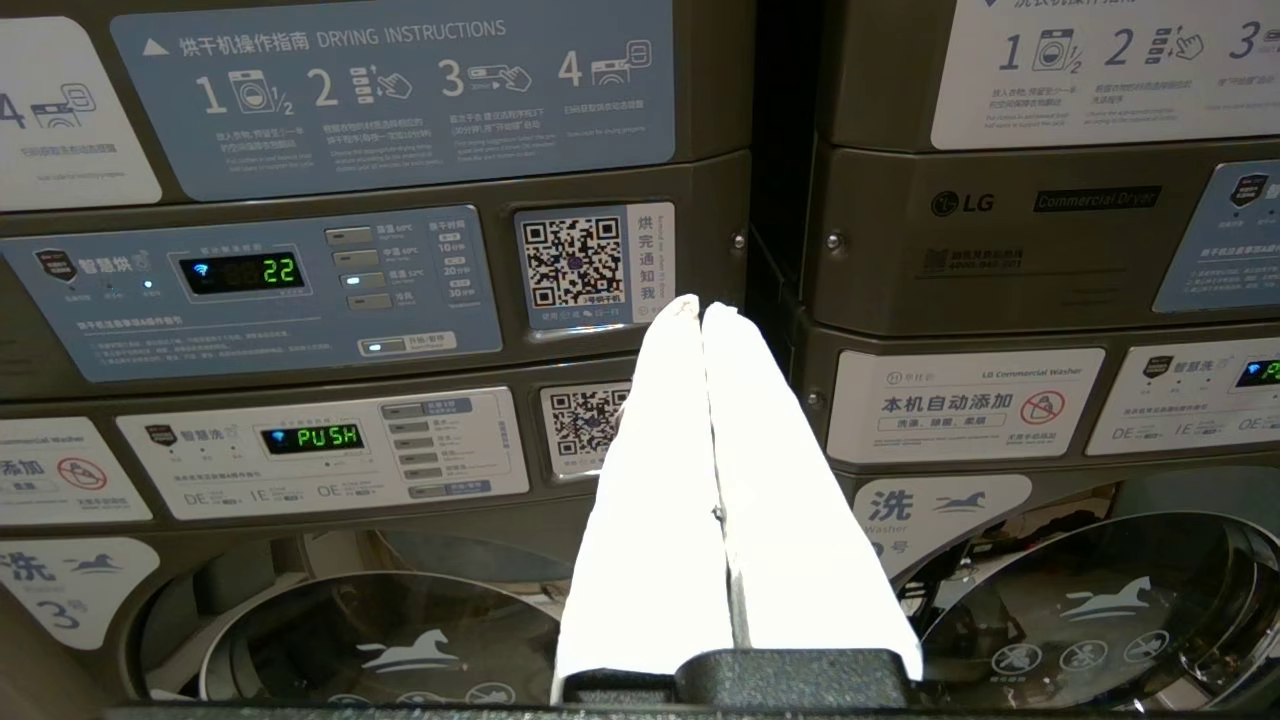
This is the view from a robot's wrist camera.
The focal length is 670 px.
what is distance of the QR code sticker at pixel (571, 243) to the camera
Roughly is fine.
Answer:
I'd estimate 42 centimeters.
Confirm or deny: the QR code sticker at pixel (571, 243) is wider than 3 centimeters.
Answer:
Yep.
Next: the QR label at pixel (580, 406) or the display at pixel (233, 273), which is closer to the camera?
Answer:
The display, I think.
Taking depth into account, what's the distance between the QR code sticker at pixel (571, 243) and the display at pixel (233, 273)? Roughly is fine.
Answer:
About 21 centimeters.
